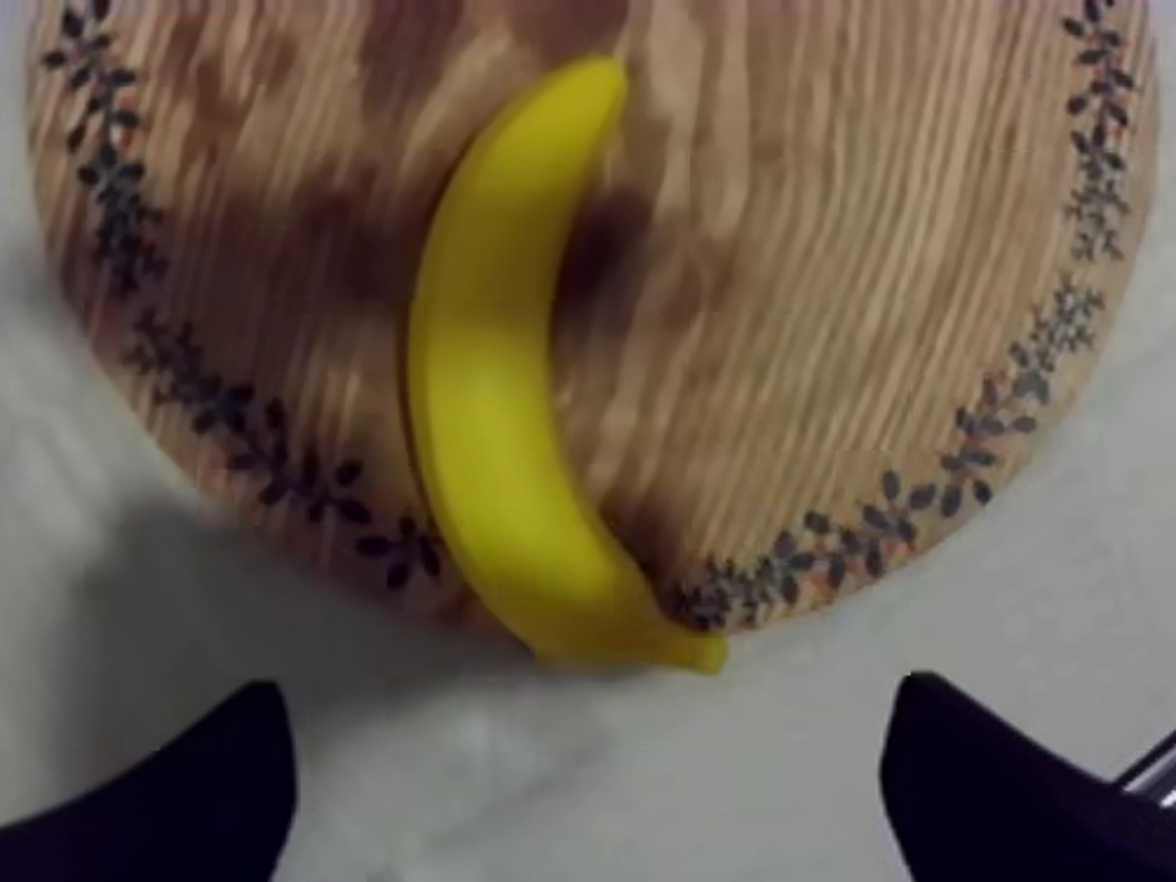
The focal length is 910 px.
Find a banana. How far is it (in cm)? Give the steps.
Location: (498, 423)
Edge pixels: (494, 123), (590, 661)
Apparent size = sqrt((590 - 494)**2 + (661 - 123)**2) = 546 px
Physical size ~ 13.5 cm
Depth = focal length * physical size / apparent size = 910 * 13.5 / 546 = 22.5 cm
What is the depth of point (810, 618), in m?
0.26
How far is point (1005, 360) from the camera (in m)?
0.23
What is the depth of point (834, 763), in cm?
27.1
